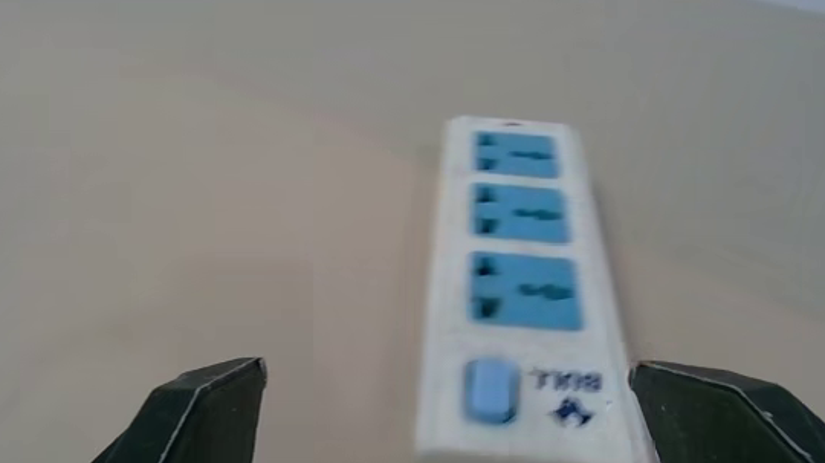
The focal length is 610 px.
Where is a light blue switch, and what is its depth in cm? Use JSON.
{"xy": [491, 378], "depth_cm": 15.4}
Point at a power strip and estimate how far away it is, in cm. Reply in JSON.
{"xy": [530, 425], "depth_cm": 15.1}
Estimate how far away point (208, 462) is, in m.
0.075
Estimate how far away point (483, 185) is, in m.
0.223
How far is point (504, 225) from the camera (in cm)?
20.6
